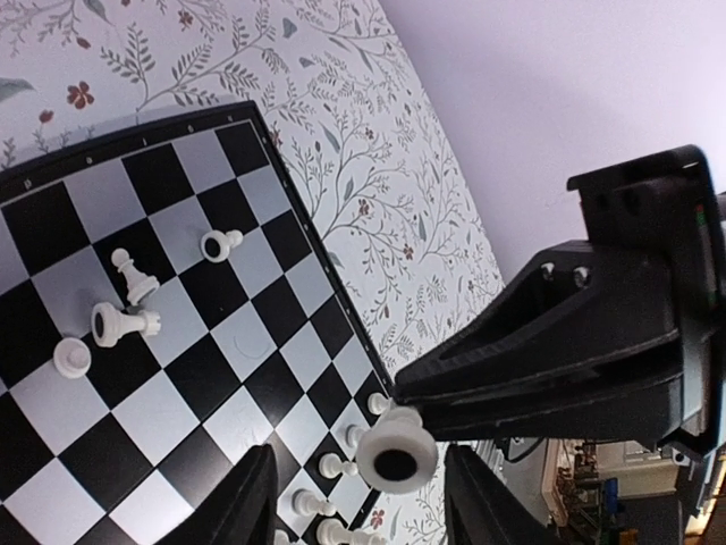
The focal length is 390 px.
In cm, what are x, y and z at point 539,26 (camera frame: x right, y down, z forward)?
(27.0, -36.1, 46.3)

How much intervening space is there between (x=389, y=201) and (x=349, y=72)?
147 millimetres

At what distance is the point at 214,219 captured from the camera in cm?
19.4

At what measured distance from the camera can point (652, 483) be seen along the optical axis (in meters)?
2.851

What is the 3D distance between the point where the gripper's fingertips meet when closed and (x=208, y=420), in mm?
104

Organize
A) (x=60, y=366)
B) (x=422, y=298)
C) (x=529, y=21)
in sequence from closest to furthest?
(x=60, y=366) < (x=422, y=298) < (x=529, y=21)

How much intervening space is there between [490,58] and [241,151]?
1.581 feet

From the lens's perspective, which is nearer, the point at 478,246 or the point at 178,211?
the point at 178,211

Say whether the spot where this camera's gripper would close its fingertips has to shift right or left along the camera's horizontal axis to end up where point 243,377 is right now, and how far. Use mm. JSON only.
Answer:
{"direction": "left", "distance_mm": 60}

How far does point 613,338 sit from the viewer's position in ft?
0.269

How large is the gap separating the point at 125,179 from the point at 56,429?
11.4 centimetres

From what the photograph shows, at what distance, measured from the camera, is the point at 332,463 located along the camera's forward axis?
21.3cm

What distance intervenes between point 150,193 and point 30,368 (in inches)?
3.85

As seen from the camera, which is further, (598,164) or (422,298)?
(598,164)

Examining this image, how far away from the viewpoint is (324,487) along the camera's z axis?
0.693ft

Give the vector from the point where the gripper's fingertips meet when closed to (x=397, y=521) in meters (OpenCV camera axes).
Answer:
(0.032, 0.166, 0.189)

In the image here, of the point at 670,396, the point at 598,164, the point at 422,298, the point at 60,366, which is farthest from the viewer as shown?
the point at 598,164

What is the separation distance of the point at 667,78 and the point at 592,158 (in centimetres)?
18.5

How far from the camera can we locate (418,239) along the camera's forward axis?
0.411 m

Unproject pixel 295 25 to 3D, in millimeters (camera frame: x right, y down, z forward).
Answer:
(-61, -229, 316)

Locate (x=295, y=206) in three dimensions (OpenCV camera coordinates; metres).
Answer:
(-0.042, -0.040, 0.248)

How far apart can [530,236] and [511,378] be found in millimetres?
610

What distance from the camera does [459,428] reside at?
0.097 metres

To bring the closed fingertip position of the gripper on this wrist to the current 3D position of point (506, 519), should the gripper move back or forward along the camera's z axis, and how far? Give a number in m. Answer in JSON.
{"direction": "back", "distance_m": 0.035}

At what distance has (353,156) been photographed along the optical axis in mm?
344

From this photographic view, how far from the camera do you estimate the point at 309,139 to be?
0.298 meters
